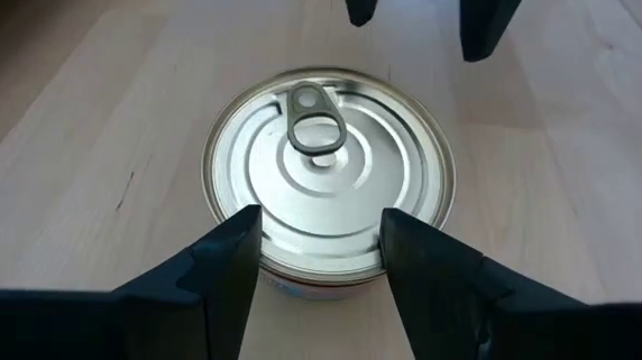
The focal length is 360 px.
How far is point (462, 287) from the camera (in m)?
0.065
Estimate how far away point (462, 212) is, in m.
0.154
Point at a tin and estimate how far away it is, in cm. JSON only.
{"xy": [328, 151], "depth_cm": 11.4}
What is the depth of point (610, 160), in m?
0.169
